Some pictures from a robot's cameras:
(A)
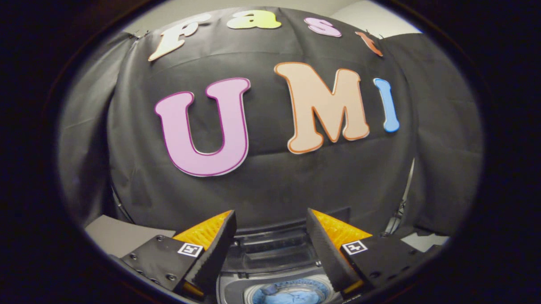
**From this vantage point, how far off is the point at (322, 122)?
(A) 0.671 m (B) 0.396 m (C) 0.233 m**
(B) 0.396 m

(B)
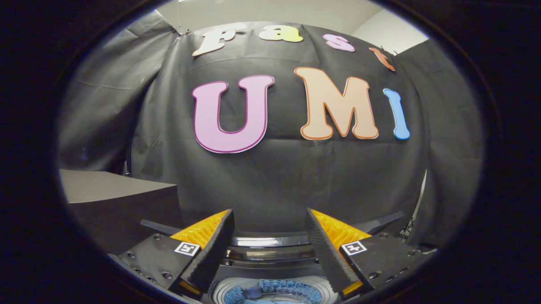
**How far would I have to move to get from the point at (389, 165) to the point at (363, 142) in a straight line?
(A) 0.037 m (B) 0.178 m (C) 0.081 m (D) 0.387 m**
(B) 0.178 m

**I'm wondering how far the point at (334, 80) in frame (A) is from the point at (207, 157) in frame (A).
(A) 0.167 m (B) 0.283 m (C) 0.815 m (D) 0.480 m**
(D) 0.480 m

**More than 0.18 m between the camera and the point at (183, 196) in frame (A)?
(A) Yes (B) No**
(A) Yes

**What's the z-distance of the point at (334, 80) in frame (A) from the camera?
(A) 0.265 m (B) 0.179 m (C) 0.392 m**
(C) 0.392 m

